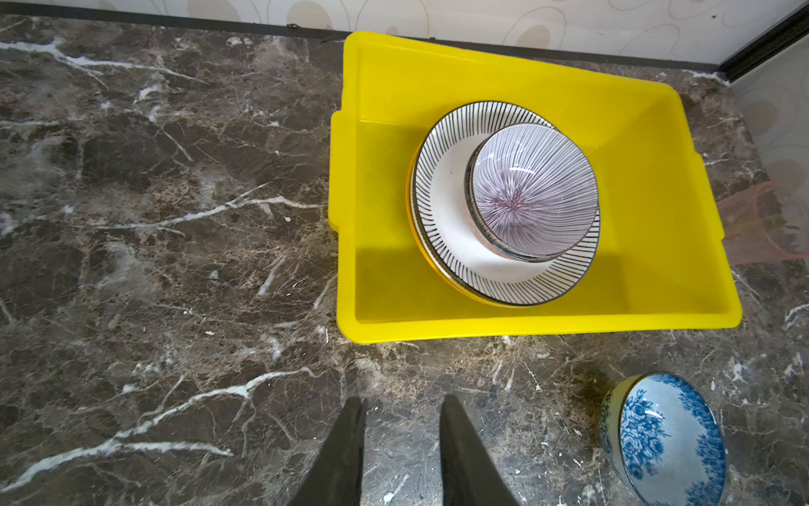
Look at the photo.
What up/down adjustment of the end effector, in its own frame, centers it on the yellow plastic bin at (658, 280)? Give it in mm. 81 down
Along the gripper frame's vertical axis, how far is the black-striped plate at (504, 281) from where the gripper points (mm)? 65 down
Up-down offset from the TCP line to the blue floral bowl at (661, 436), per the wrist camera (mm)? 214 down
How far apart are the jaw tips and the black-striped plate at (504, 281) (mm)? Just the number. 218
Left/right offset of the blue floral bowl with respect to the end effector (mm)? 281 right
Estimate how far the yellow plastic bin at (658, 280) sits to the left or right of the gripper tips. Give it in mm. 290 right
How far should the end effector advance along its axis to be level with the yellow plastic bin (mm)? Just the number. 206
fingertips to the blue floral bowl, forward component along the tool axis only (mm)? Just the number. 125
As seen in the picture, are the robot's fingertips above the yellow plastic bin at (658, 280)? no
